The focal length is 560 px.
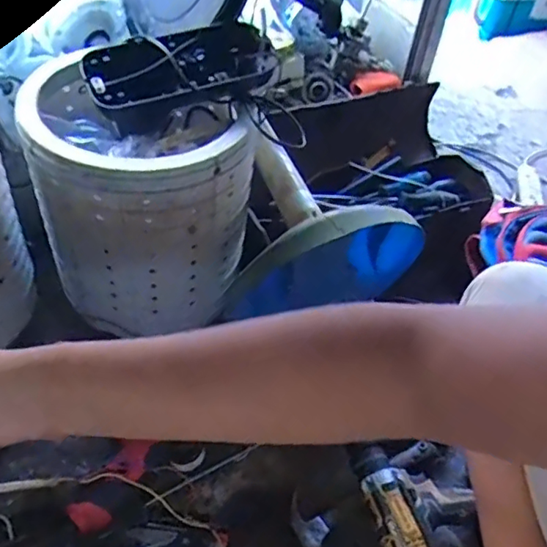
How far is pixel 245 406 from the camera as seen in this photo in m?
0.324

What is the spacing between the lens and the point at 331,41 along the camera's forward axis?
1.054 metres

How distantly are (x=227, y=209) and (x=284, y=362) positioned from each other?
425mm

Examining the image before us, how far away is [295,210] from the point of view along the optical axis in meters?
0.748

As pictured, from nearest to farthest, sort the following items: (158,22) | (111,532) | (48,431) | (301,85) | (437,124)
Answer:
(48,431) < (111,532) < (158,22) < (301,85) < (437,124)

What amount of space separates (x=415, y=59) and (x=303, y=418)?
0.853m

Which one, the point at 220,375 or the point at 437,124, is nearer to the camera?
the point at 220,375

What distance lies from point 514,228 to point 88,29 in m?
0.695

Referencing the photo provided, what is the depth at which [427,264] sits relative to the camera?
1.003 metres

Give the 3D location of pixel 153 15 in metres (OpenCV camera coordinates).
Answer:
(-0.180, -0.386, 0.836)

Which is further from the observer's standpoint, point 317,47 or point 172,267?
point 317,47

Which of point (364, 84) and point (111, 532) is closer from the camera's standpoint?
point (111, 532)

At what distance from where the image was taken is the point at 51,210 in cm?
66.5

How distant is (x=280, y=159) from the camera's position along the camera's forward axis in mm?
752

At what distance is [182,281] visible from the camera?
29.17 inches

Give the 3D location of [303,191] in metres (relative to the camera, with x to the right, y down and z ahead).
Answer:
(0.040, -0.110, 0.749)

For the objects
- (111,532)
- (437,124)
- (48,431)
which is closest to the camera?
(48,431)

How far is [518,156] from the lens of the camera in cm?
131.2

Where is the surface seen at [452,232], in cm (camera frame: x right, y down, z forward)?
(30.9, -7.1, 96.2)

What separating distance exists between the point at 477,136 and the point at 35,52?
1019 millimetres

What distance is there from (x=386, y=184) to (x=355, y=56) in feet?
0.934

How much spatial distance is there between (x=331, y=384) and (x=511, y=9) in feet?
5.925

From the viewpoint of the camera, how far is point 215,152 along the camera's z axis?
2.037ft
